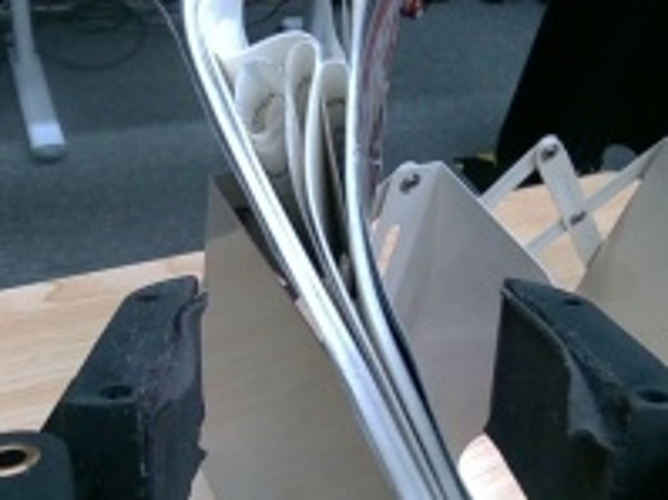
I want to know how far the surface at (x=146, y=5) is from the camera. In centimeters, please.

It's about 201 cm away.

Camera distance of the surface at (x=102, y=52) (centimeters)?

Depth: 181 cm.

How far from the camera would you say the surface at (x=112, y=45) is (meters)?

Approximately 1.84 m.

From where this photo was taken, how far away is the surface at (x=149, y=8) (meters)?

About 2.01 m.

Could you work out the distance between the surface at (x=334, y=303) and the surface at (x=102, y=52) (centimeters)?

~185 cm

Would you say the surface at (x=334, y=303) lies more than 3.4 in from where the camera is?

yes

